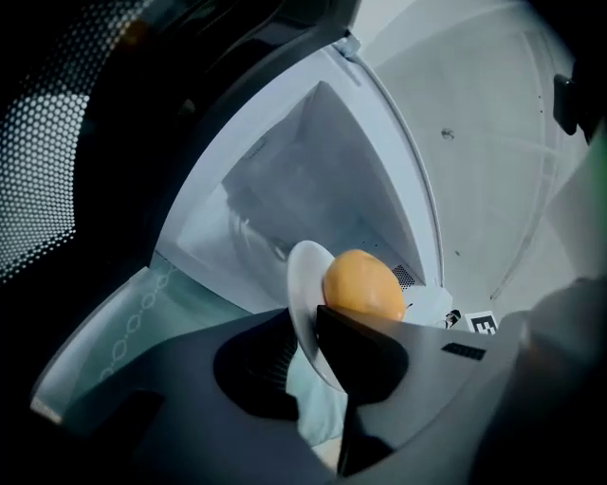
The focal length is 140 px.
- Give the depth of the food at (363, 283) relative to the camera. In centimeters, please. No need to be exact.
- 11 centimeters.
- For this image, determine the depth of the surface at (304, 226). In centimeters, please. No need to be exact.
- 40 centimeters.
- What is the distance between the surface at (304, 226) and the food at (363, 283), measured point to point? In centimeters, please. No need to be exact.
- 31 centimeters.
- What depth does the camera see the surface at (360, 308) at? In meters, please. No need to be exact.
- 0.10 meters.
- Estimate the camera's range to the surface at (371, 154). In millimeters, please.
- 93 millimeters.
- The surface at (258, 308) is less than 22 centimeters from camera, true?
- Yes.
